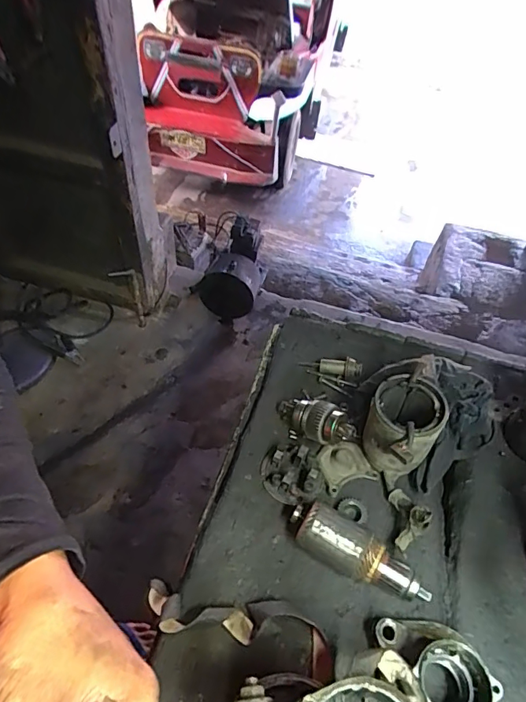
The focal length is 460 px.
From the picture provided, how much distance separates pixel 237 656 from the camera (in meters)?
0.462

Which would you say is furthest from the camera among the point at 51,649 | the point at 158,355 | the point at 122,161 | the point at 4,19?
the point at 158,355

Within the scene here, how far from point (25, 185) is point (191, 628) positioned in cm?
153.2

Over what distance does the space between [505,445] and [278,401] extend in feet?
1.011

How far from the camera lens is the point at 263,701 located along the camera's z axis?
261 millimetres

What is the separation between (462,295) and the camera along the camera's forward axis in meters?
2.481

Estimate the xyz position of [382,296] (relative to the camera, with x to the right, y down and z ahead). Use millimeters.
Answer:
(631, -284, 2422)

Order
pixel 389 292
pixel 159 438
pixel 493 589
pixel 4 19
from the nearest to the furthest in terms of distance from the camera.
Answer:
pixel 493 589
pixel 4 19
pixel 159 438
pixel 389 292

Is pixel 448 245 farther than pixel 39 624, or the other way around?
pixel 448 245

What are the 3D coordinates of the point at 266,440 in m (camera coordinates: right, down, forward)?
(0.005, 0.121, 0.619)

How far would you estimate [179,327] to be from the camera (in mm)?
1834

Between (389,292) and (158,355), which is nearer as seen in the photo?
(158,355)

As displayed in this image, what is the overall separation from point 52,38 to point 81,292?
36.50 inches

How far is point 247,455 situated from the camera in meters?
0.603

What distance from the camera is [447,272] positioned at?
257.7 cm

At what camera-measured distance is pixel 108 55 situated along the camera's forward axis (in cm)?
112.8

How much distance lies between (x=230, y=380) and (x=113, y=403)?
0.415m

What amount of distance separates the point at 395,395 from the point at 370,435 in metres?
0.057

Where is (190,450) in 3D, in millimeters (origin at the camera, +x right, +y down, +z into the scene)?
(-236, 324, 1496)

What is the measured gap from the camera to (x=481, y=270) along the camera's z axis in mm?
2618

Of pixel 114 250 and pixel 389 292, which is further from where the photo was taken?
pixel 389 292

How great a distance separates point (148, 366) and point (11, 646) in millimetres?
1518

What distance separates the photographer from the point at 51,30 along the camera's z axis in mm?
1073
